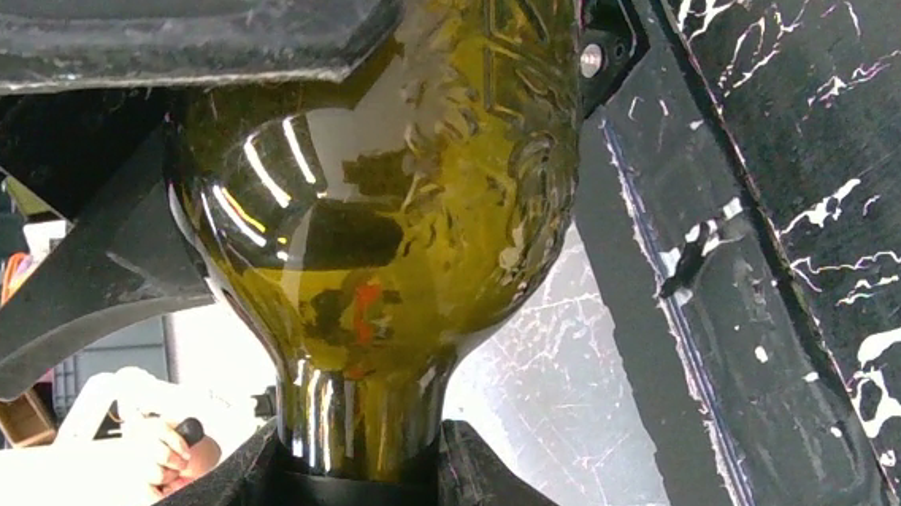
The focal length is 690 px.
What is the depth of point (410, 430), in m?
0.116
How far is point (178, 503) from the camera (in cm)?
9.4
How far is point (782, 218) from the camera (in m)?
0.323
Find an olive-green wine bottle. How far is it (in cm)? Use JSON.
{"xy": [375, 187], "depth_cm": 9.7}
